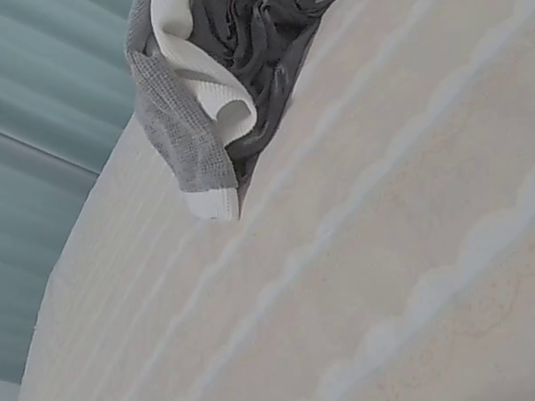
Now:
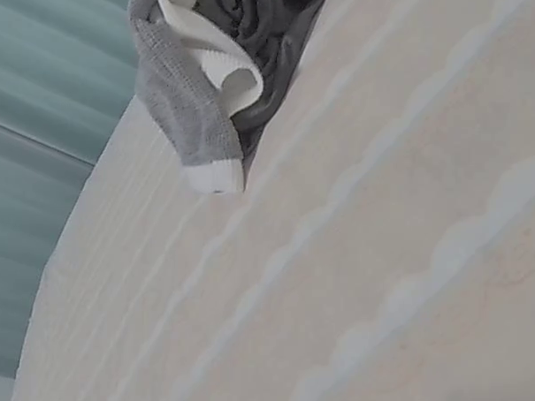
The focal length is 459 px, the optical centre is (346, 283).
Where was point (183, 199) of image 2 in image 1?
[182, 221]
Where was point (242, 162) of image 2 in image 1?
[237, 190]
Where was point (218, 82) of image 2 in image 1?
[213, 113]
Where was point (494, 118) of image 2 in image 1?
[469, 167]
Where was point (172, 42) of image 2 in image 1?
[168, 74]
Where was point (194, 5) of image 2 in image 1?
[190, 35]
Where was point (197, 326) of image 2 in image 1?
[195, 350]
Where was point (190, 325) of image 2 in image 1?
[188, 348]
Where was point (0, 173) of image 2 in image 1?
[5, 182]
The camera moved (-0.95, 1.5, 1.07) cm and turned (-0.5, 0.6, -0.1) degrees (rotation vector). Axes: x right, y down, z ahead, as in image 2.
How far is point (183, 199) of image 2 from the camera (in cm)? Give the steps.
Same point in image 1: (182, 221)
Lens distortion: too large to triangulate
Depth ≈ 40.5 cm
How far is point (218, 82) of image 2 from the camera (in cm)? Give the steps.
Same point in image 1: (213, 113)
Lens distortion: too large to triangulate
Depth ≈ 29.2 cm
